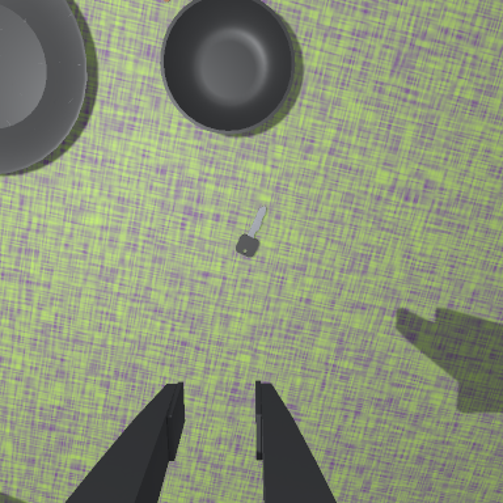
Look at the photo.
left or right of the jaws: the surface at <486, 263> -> Right
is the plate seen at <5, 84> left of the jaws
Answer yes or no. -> Yes
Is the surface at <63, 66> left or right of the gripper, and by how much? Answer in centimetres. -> 15.4 centimetres to the left
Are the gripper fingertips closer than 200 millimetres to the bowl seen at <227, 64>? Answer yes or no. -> No
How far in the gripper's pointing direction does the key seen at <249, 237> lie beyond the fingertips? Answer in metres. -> ~0.299 metres
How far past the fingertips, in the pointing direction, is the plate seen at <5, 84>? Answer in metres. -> ~0.296 metres
